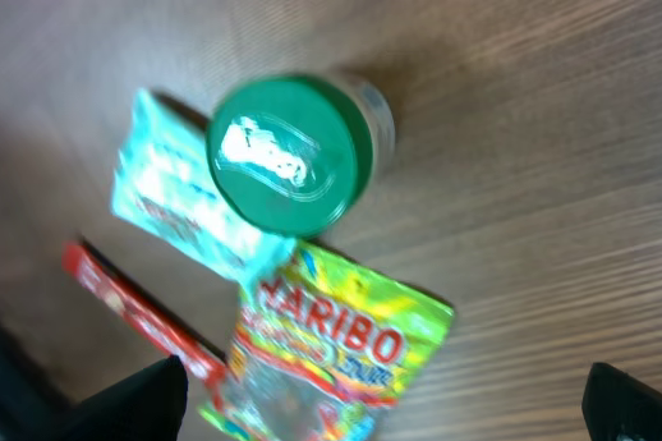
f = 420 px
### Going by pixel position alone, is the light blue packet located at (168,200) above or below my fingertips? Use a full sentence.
In the image, the light blue packet located at (168,200) is above the fingertips.

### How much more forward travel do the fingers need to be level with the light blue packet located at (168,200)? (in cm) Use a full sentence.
In the gripper's forward direction, the gap from the tips to the light blue packet located at (168,200) measures 16.8 cm.

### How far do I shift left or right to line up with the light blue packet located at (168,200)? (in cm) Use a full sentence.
The left/right gap between the gripper fingers and the light blue packet located at (168,200) measures 13.6 cm left.

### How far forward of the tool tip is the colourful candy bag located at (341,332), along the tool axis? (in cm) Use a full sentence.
Looking down the gripper's axis, the fingertips are behind the colourful candy bag located at (341,332) by 14.4 cm.

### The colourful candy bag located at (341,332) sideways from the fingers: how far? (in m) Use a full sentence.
The left-right offset of the colourful candy bag located at (341,332) with respect to the end effector is 0.029 m left.

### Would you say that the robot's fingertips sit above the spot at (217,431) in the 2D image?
Yes.

